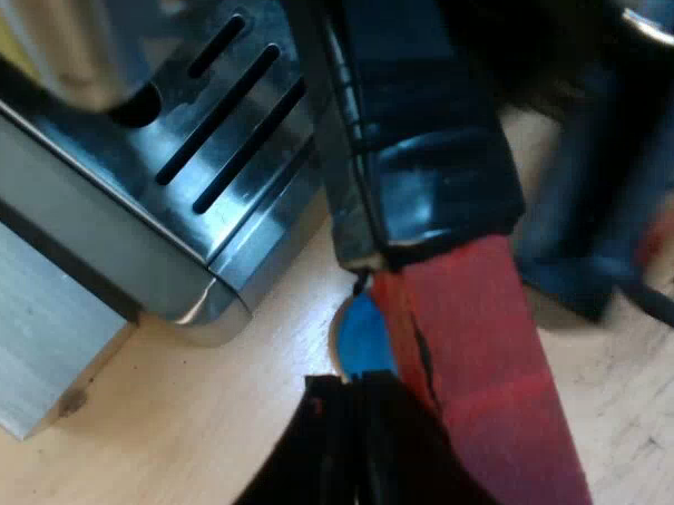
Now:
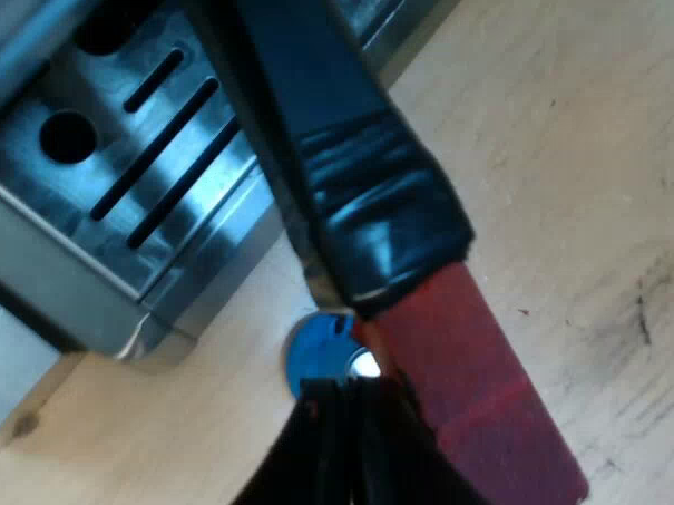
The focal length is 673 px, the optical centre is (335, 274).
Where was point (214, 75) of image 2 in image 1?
[275, 43]
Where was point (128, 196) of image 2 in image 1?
[192, 163]
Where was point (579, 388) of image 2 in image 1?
[620, 367]
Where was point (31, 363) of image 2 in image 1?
[97, 330]
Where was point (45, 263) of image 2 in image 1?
[109, 228]
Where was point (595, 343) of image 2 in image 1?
[634, 322]
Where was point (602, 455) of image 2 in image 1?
[643, 433]
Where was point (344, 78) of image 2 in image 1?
moved
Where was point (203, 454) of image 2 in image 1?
[252, 433]
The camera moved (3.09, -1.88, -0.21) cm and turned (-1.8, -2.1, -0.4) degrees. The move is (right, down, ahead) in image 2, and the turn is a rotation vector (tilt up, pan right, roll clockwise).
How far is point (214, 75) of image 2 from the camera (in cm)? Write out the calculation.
Same point in image 1: (275, 43)
Lens distortion: small
With the camera's turn undone = (275, 43) rotated by (1.8, 2.1, 0.4) degrees = (301, 19)
Parallax in x = 301 - 214 = 87 px
Pixels from centre = 301 - 335 = -34 px
Depth = (focal length * move right - pixels from centre * move ahead) / parallax = (673 * 3.09 - (-34) * (-0.21)) / 87 = (2079.57 - 7.14) / 87 = 2072.43 / 87 = 23.8 cm
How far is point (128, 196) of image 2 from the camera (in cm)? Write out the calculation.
Same point in image 1: (192, 163)
Lens distortion: small
With the camera's turn undone = (192, 163) rotated by (1.8, 2.1, 0.4) degrees = (218, 141)
Parallax in x = 218 - 128 = 90 px
Pixels from centre = 218 - 335 = -117 px
Depth = (focal length * move right - pixels from centre * move ahead) / parallax = (673 * 3.09 - (-117) * (-0.21)) / 90 = (2079.57 - 24.57) / 90 = 2055 / 90 = 22.8 cm
